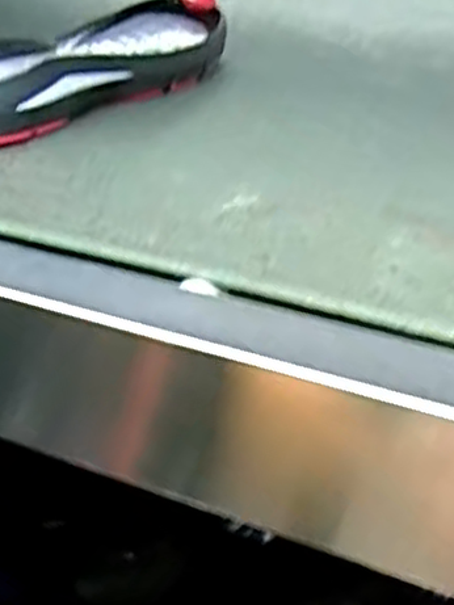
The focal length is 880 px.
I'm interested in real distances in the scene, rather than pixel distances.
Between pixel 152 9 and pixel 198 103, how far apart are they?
166 millimetres

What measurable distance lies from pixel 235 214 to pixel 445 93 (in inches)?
10.10

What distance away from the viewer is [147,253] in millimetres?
452

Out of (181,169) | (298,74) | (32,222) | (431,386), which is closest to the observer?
(431,386)

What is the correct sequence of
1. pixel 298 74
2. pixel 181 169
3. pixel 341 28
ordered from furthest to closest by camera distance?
pixel 341 28
pixel 298 74
pixel 181 169

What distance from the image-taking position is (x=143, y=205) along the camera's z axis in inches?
19.23

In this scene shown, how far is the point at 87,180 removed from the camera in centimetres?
52.8

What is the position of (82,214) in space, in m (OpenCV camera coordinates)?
(-0.078, -0.047, 0.485)

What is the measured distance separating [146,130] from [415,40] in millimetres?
296

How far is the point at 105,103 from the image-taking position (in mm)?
624

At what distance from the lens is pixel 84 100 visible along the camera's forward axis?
1.992 ft

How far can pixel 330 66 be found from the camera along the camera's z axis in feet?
2.331

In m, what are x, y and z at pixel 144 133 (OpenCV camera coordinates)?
(-0.053, -0.109, 0.585)

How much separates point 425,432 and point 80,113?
1.050ft

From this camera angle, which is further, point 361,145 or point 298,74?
point 298,74

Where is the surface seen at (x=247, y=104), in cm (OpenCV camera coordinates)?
(1.5, -13.8, 62.9)

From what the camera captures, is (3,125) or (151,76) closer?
(3,125)

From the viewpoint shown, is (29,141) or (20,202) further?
(29,141)

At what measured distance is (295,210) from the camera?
483 mm

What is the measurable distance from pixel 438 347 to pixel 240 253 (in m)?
0.120

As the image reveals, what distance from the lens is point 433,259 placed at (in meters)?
0.437

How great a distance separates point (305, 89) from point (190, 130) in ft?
0.380

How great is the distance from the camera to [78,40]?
27.78 inches
